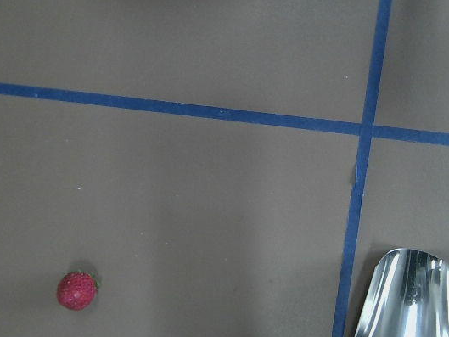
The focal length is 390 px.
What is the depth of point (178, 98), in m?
0.33
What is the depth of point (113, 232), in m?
0.35
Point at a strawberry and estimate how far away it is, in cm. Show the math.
Location: (78, 286)
Edges: (60, 281), (92, 298)
Span in pixels = √((92 − 60)² + (298 − 281)²) = 36 px
True span ≈ 3.0 cm
Distance = focal length × true span ÷ span in pixels = 390 × 3.0 ÷ 36 = 32.5 cm
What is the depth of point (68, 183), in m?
0.34
